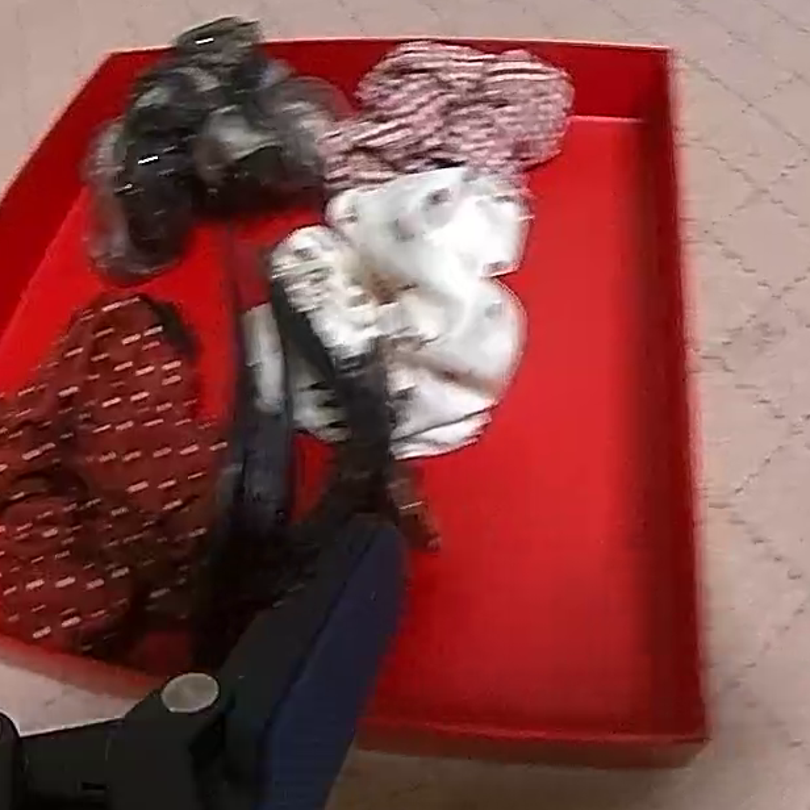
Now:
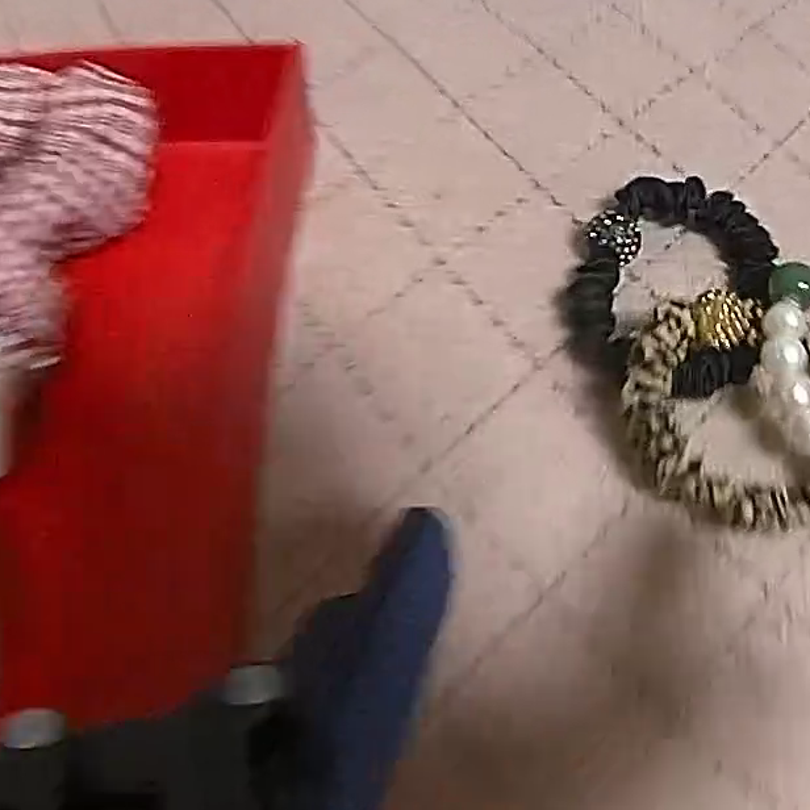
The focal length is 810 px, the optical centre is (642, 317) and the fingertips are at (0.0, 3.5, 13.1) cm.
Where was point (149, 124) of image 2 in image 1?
[567, 89]
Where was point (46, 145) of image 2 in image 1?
[493, 94]
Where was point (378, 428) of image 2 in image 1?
[744, 276]
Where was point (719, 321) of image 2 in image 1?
out of view
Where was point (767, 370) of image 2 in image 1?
out of view
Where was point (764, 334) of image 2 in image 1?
out of view
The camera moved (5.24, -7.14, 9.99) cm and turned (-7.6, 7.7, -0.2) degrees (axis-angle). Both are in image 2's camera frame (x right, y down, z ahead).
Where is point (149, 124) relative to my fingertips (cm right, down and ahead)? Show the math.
Match in image 1: (567, 89)
Lens distortion: too large to triangulate
Depth by eye ≈ 16.1 cm
Right of the camera ≈ -11.6 cm
Down from the camera ≈ -4.6 cm
From the fingertips = (right, down, depth) - fingertips = (-11.6, -4.6, 16.1) - (0.0, 3.5, 13.1) = (-11.6, -8.1, 3.0) cm
Between the fingers? no
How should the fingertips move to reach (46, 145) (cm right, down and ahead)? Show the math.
Match in image 1: (493, 94)
Lens distortion: too large to triangulate
Depth by eye ≈ 14.4 cm
Right of the camera ≈ -13.5 cm
Down from the camera ≈ -3.9 cm
From the fingertips = (right, down, depth) - fingertips = (-13.5, -3.9, 14.4) - (0.0, 3.5, 13.1) = (-13.5, -7.4, 1.3) cm
Between the fingers? no
